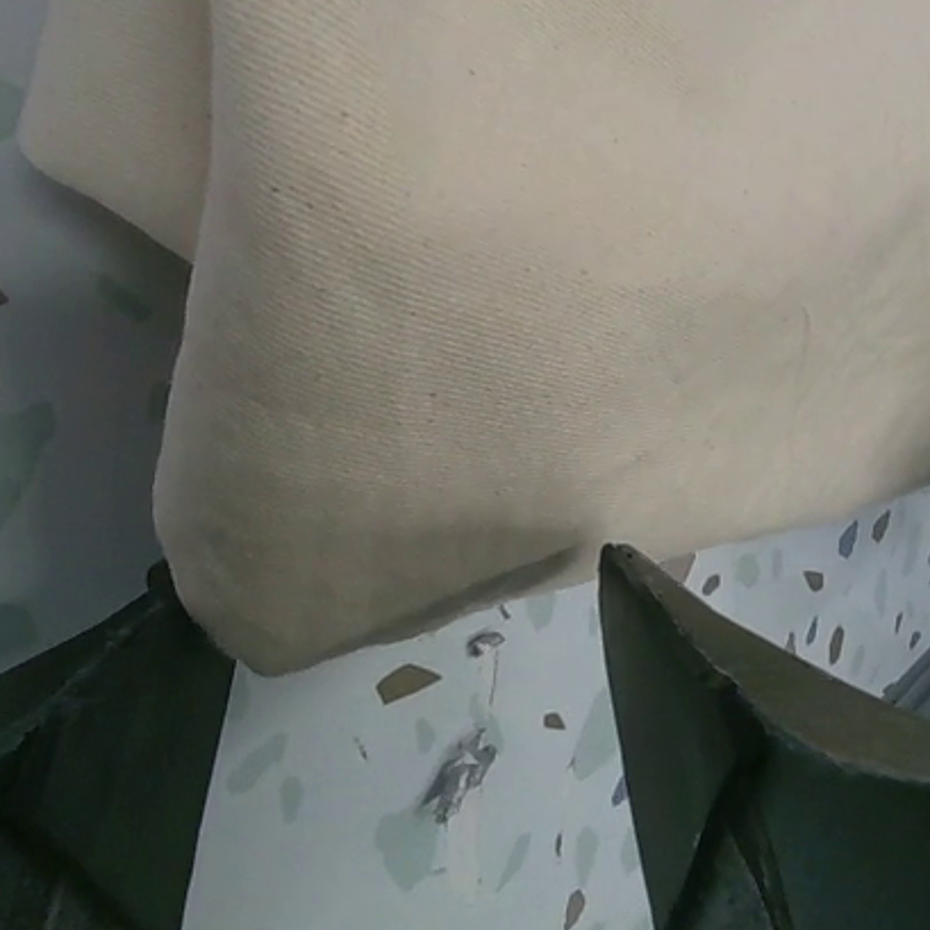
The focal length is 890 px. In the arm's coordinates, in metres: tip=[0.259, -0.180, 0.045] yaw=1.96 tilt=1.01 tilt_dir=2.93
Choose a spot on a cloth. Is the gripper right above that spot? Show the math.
Cloth: pixel (610, 183)
Where the gripper would land: (422, 558)
Error right in the picture ≈ 0.009 m
Error up in the picture ≈ 0.058 m
Picture right, in the arm's axes = (cos(yaw), sin(yaw)) = (cos(1.96), sin(1.96)) = (-0.379, 0.925)
Picture up, in the arm's axes = (-sin(yaw), cos(yaw)) = (-0.925, -0.379)
Move = error right × picture right + error up × picture up = 0.009 × (-0.379, 0.925) + 0.058 × (-0.925, -0.379) = (-0.057, -0.014) m
Goal = tip + move = (0.259, -0.180) + (-0.057, -0.014) = (0.202, -0.194) m
Length of the move = √((-0.057)² + (-0.014)²) = 0.059 m
Lined up (within 0.02 m)? 0.059 ≥ 0.02, so no
